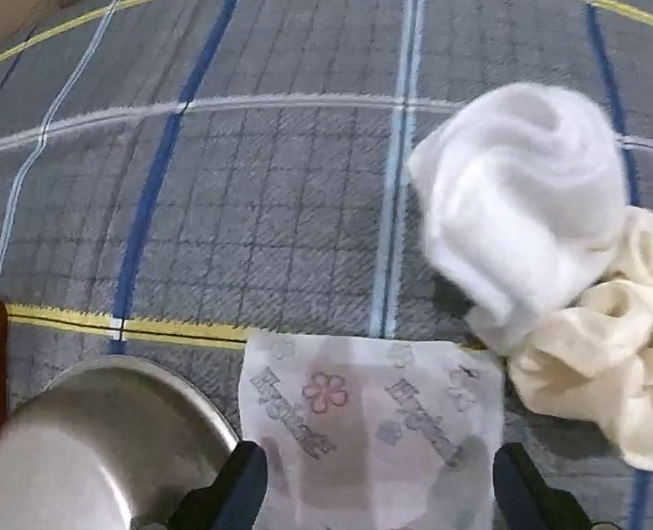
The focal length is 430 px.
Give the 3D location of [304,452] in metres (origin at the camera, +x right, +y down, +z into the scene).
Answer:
(-0.008, 0.055, 0.119)

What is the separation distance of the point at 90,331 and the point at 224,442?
77 millimetres

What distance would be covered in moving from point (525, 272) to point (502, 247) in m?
0.01

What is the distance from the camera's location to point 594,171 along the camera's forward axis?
86 mm

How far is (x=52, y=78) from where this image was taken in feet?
0.77

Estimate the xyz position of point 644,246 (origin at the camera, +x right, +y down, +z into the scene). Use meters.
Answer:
(0.103, -0.010, 0.113)

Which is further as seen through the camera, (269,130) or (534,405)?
(269,130)

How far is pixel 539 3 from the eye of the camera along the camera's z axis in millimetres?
190

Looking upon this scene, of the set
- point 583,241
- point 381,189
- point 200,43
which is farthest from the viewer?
point 200,43

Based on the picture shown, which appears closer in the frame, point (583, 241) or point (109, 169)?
point (583, 241)

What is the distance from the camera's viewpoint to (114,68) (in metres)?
0.22

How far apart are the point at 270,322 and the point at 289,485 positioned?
5.8 cm

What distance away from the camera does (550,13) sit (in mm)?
188

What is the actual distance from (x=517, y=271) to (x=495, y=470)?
54mm

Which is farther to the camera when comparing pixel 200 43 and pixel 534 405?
pixel 200 43

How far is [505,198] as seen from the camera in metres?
0.09

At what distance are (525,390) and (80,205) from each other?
207 millimetres

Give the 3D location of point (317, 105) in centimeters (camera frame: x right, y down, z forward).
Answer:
(-0.5, -7.1, 18.3)

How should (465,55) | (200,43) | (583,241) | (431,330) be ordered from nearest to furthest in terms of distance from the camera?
(583,241)
(431,330)
(465,55)
(200,43)

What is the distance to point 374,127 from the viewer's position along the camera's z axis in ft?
0.57

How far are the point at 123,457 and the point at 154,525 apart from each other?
4.1cm

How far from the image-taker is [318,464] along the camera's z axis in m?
0.12

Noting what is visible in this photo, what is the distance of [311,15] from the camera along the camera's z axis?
205mm
